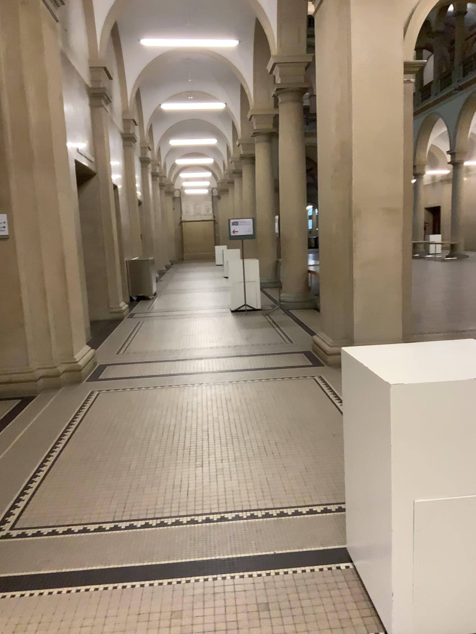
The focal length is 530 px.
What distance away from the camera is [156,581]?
92.3 inches

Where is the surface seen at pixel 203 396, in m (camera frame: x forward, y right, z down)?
(4.95, -0.33, 0.76)

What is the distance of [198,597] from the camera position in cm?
223

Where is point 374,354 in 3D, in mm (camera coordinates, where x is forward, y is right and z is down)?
(2176, 556, 160)

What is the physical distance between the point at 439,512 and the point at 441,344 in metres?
0.74

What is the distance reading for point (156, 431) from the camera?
4.14m

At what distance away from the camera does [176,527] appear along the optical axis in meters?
2.77

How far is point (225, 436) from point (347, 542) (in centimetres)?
172

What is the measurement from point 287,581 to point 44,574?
1112 millimetres

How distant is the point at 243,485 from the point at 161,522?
0.58m

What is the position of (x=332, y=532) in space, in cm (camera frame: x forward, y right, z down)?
(267, 47, 110)

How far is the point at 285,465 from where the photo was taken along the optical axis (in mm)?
3447

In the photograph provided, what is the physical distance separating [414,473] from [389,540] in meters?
0.27

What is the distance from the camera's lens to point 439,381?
179 centimetres

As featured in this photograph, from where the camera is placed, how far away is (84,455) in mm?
3736

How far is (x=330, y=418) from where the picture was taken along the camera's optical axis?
4.30 meters

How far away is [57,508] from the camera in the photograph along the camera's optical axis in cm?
303
